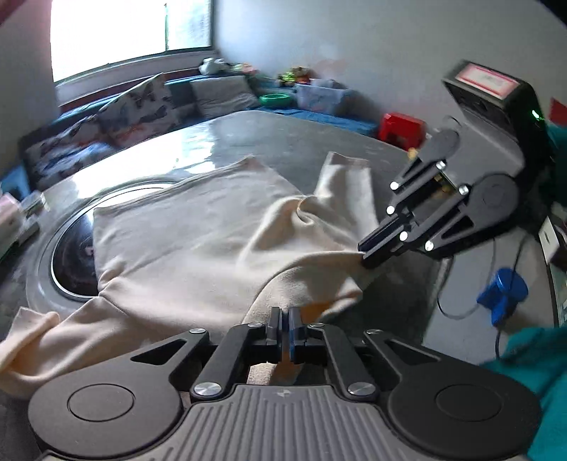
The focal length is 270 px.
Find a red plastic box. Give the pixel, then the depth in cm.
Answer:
(402, 129), 166.1 cm

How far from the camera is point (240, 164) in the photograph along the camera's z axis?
1.400 feet

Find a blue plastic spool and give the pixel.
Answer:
(501,296)

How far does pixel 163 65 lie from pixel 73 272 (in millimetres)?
3040

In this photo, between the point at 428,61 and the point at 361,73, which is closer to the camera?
the point at 428,61

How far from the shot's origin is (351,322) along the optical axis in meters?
0.218

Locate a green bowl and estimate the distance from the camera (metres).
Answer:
[274, 99], 2.099 metres

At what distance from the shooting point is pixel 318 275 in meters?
0.197

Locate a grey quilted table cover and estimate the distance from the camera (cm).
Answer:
[269,134], 59.0 cm

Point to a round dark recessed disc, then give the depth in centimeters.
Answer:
[71, 262], 25.8 centimeters

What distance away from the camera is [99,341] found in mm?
152

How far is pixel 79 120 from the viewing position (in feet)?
4.256

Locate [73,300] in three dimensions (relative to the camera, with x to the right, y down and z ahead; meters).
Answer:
(-0.232, 0.056, 0.216)

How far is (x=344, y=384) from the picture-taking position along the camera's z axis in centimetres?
6.2

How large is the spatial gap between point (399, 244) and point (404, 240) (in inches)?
0.47

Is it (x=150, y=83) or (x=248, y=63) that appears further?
(x=248, y=63)

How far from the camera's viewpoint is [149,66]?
2.060m

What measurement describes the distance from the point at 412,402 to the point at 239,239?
253mm

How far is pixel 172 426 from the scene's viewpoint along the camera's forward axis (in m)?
0.045

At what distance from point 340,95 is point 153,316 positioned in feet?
7.366

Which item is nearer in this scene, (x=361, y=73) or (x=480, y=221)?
(x=480, y=221)

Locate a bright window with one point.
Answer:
(130, 32)

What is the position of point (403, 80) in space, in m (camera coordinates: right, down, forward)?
(0.967, -1.380, 1.672)
